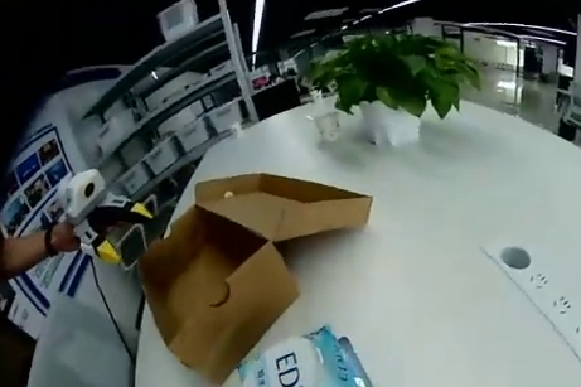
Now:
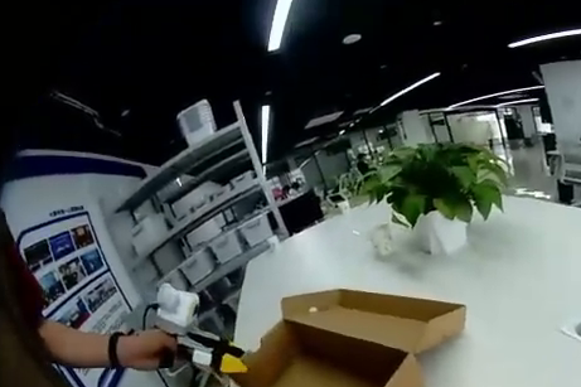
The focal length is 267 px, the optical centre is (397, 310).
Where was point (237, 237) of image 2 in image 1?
[205, 125]
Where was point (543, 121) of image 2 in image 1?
[565, 63]
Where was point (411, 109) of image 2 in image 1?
[425, 16]
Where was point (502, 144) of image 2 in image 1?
[515, 71]
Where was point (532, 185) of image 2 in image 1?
[537, 118]
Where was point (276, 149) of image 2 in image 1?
[268, 38]
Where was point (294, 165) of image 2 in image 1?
[286, 55]
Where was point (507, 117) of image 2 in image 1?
[528, 49]
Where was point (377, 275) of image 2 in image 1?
[316, 163]
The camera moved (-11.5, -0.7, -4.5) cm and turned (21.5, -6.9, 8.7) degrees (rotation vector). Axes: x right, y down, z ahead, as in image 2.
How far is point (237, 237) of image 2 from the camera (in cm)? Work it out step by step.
Same point in image 1: (205, 125)
Lens distortion: too large to triangulate
Depth by eye: about 196.1 cm
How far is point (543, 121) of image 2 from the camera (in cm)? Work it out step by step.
Same point in image 1: (565, 63)
Lens distortion: too large to triangulate
Depth by eye: about 374.8 cm
